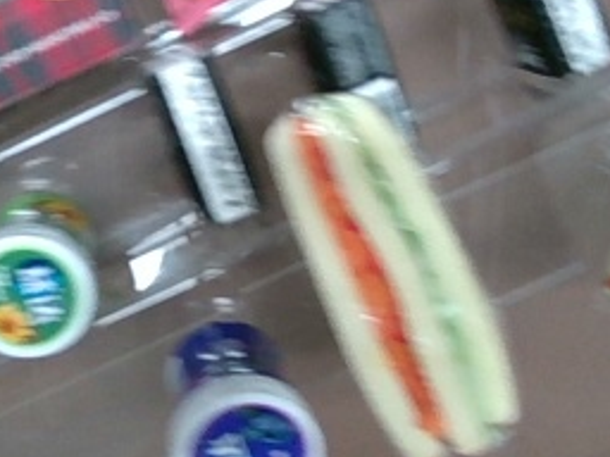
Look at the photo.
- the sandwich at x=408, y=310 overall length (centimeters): 14.8
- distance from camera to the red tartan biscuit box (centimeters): 40.5
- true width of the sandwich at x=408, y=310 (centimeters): 5.4
